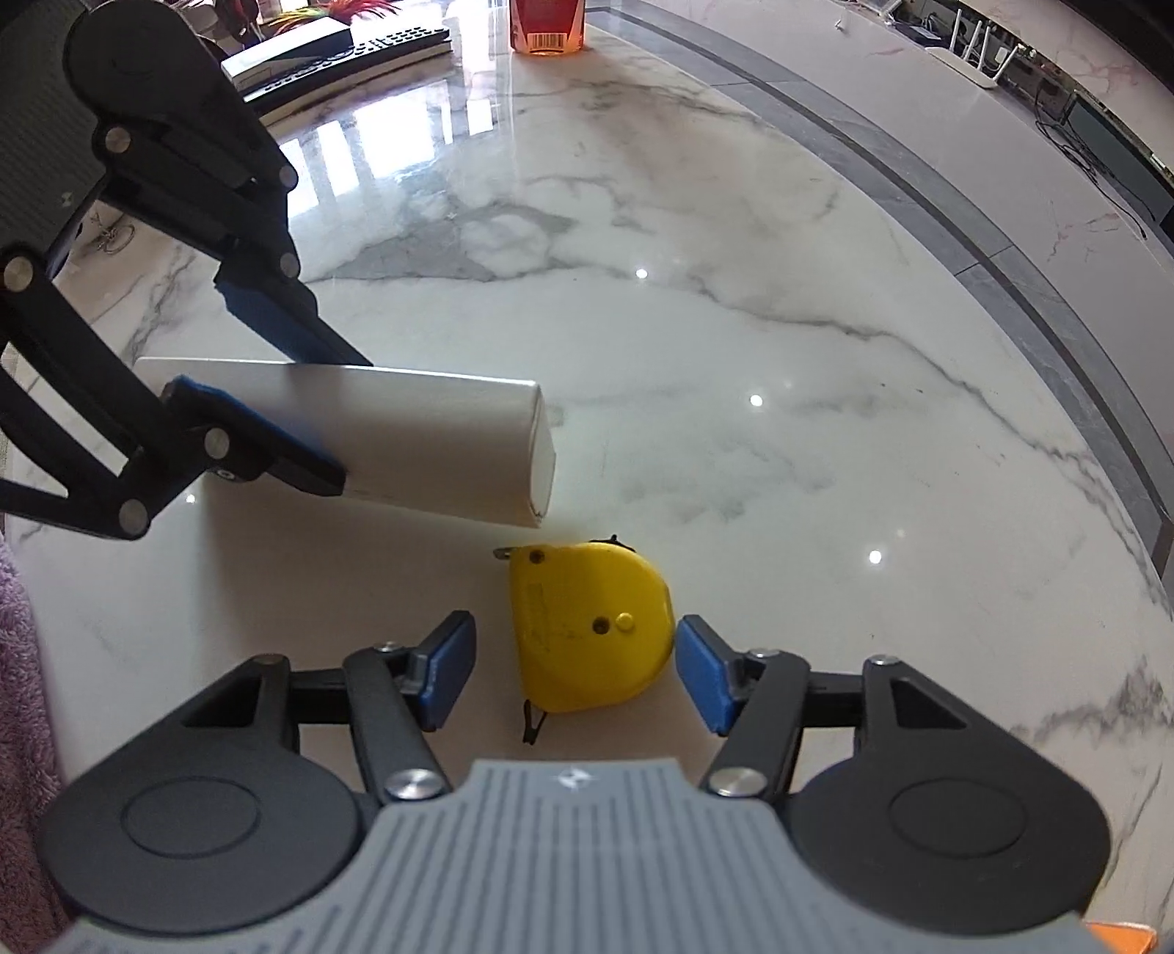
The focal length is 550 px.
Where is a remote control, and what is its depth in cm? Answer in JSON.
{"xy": [348, 59], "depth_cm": 33.0}
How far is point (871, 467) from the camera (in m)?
0.21
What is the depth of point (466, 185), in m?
0.28
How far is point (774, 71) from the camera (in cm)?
124.2
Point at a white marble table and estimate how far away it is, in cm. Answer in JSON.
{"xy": [734, 330], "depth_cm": 24.0}
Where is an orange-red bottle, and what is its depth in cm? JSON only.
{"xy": [547, 26], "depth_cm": 34.2}
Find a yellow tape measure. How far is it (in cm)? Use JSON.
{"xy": [591, 630], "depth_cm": 14.1}
